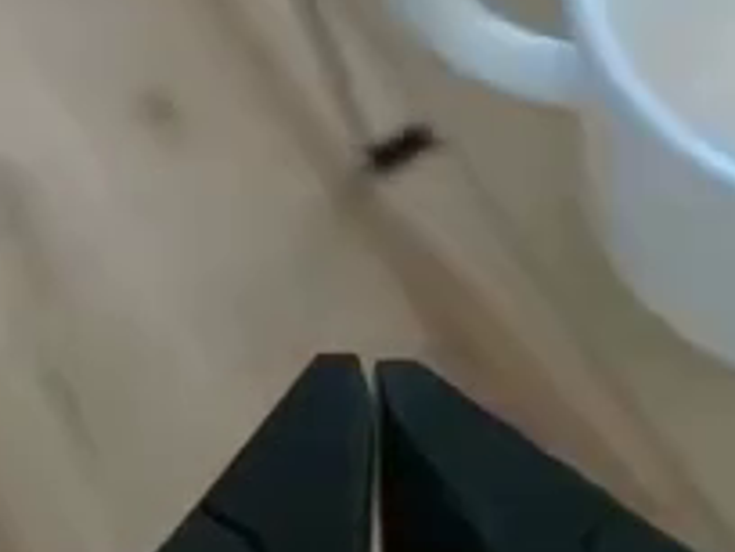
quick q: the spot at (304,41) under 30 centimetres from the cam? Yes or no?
No.
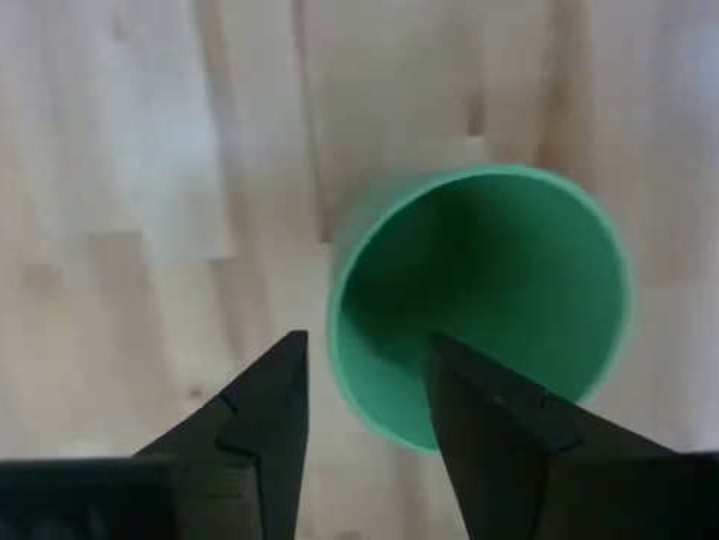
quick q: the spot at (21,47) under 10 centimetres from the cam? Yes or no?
No.
